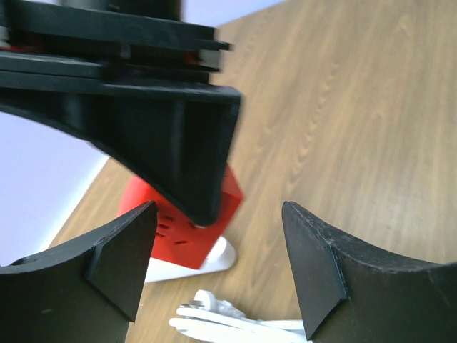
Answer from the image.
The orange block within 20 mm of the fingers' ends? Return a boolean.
False

